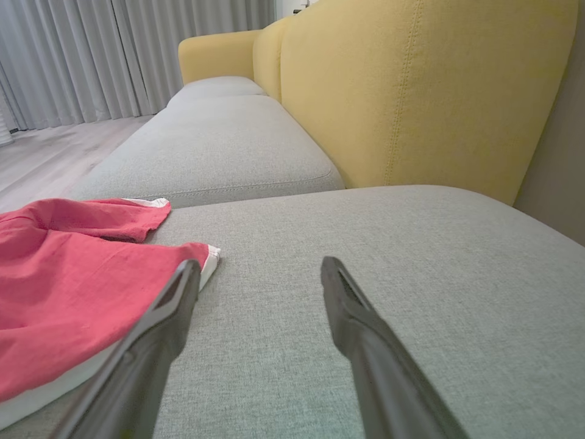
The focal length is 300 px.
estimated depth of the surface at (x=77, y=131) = 107 inches
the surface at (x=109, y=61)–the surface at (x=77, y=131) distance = 31 inches
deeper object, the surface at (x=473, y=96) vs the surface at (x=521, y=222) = The surface at (x=473, y=96)
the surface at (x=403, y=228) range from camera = 13 inches
